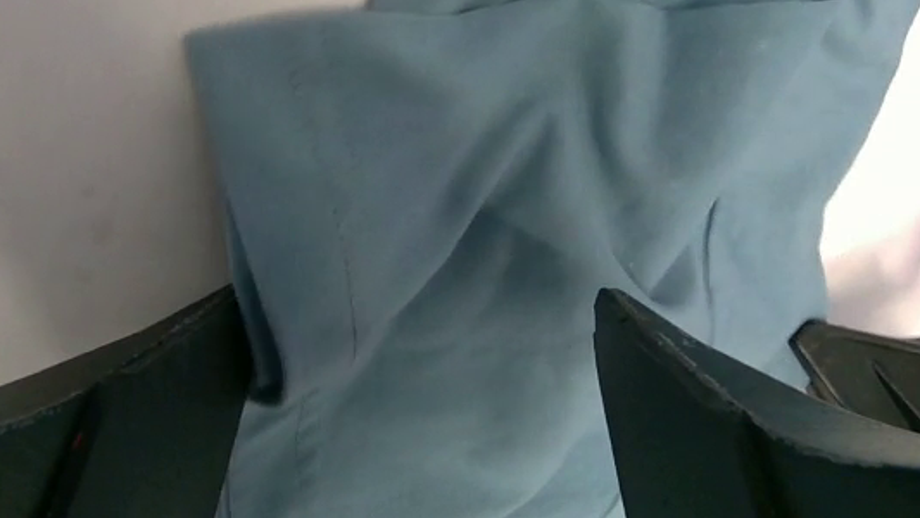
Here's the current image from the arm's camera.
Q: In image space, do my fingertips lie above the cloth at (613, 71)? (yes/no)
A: no
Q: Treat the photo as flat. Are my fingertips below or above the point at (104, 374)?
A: above
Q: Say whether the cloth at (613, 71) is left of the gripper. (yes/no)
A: no
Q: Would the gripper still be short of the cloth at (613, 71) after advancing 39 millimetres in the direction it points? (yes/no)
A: yes
